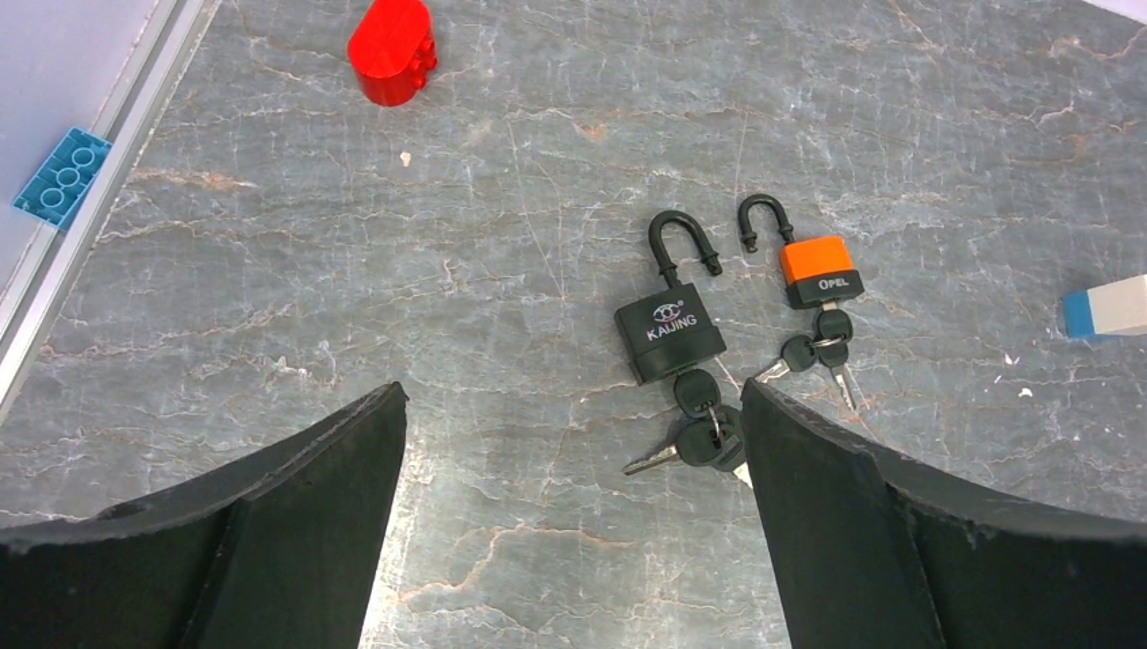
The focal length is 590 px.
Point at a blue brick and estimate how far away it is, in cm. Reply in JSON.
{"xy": [49, 199], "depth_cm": 36.7}
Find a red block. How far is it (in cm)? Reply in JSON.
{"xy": [392, 54], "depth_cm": 35.6}
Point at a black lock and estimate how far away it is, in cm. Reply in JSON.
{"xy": [671, 337], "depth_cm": 34.8}
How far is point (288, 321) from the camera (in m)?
0.35
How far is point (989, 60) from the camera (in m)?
0.46
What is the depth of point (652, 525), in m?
0.35
